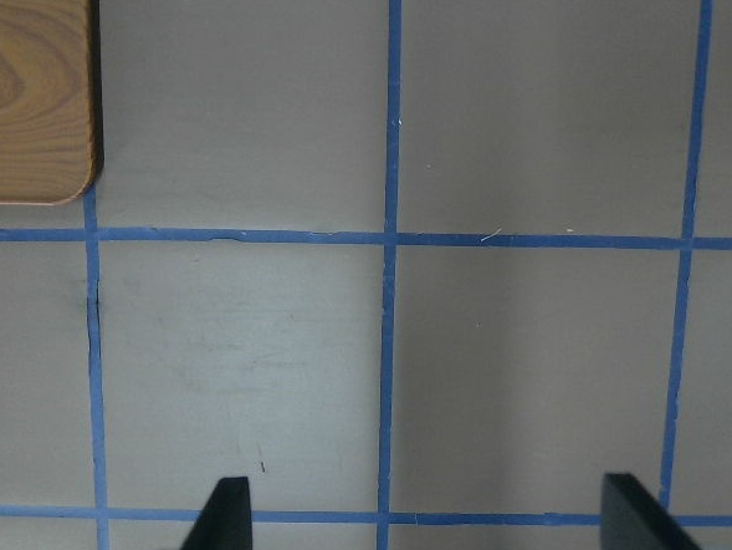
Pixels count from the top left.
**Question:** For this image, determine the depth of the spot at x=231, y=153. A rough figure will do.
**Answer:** Approximately 46 cm.

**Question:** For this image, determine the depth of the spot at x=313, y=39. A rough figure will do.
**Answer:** Approximately 45 cm.

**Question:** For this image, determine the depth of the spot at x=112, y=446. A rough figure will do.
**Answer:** Approximately 49 cm.

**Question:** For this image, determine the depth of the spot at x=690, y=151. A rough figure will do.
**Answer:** Approximately 45 cm.

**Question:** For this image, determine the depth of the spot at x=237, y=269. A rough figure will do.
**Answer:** Approximately 47 cm.

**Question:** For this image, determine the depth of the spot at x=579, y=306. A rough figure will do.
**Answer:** Approximately 47 cm.

